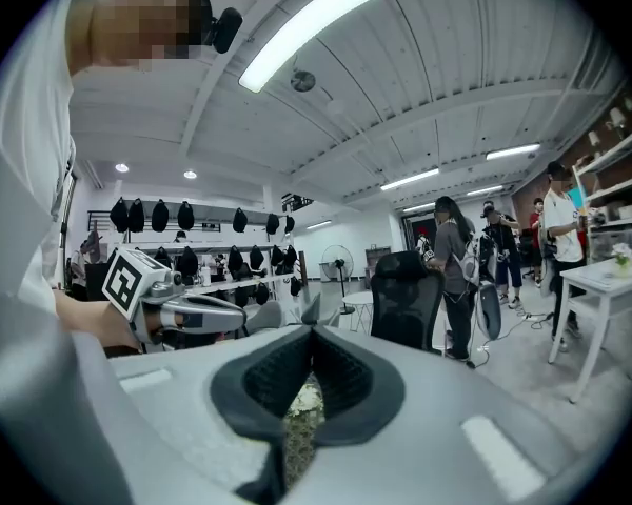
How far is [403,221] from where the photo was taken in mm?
5400

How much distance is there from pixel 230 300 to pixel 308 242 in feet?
16.545

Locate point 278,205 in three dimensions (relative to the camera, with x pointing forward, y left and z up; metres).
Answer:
(2.767, 0.679, 0.851)

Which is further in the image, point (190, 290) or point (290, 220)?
point (290, 220)

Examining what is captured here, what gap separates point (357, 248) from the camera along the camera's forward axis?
5.320 m

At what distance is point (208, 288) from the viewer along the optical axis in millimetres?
1303

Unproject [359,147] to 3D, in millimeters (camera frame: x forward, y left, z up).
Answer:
(2093, -669, 1584)

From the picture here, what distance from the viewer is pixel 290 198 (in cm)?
568.9

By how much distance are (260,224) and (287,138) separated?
1406 millimetres

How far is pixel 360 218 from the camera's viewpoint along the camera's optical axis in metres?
5.103

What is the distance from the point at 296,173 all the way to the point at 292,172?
0.100m

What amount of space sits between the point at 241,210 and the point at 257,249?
47.0 cm

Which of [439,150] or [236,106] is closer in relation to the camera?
[236,106]

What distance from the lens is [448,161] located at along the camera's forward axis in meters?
2.761

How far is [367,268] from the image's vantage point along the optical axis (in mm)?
5209

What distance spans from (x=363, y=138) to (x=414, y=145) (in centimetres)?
120.5

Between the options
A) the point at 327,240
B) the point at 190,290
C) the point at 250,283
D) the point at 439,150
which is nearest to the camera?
the point at 190,290

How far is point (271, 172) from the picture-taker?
106.19 inches

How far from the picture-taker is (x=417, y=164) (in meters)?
2.981

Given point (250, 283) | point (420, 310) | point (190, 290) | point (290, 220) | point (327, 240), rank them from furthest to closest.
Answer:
point (327, 240), point (290, 220), point (250, 283), point (190, 290), point (420, 310)

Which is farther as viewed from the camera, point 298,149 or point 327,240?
point 327,240

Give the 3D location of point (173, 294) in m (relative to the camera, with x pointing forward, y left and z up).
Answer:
(0.178, 0.203, -0.061)

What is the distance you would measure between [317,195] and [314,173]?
1.032 m
